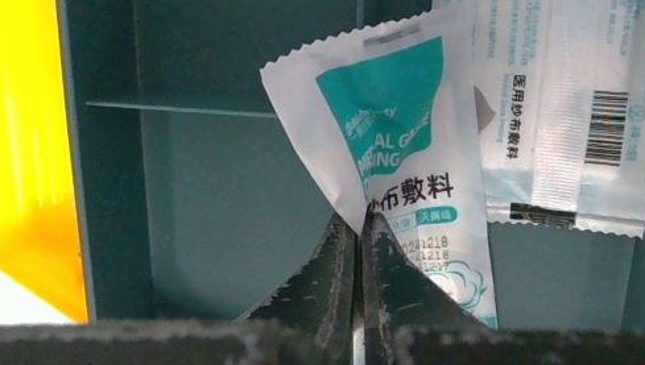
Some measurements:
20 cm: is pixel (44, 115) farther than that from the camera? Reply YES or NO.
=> YES
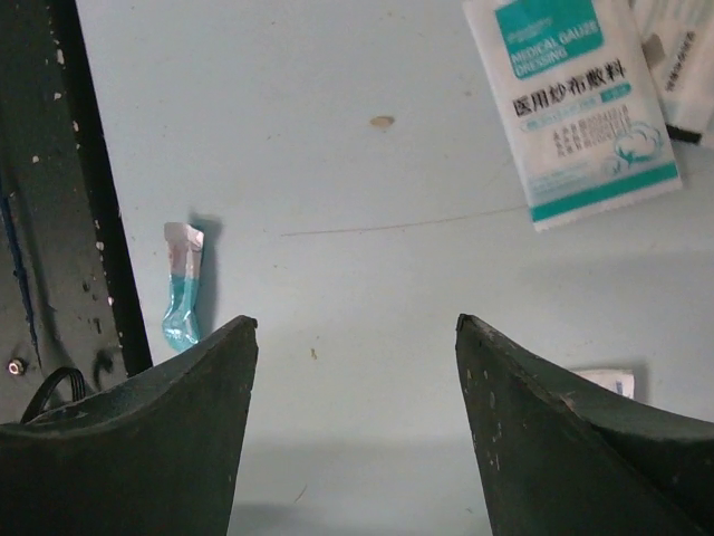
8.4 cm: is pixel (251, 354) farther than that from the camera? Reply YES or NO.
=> YES
